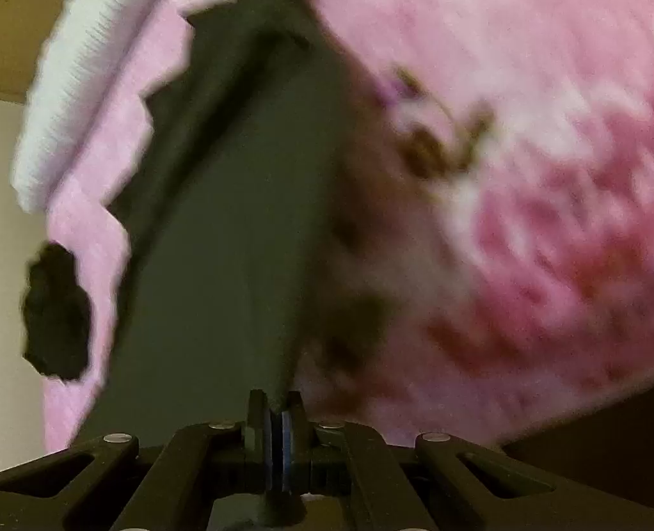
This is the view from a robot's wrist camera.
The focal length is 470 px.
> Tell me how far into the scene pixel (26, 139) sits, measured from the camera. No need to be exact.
111 centimeters
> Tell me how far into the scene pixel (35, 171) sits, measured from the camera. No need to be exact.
109 centimeters
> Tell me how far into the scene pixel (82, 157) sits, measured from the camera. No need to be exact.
102 centimeters
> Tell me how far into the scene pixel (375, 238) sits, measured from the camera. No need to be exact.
31 centimeters
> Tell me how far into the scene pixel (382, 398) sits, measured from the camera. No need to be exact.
28 centimeters
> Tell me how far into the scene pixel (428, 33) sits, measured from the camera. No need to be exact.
29 centimeters
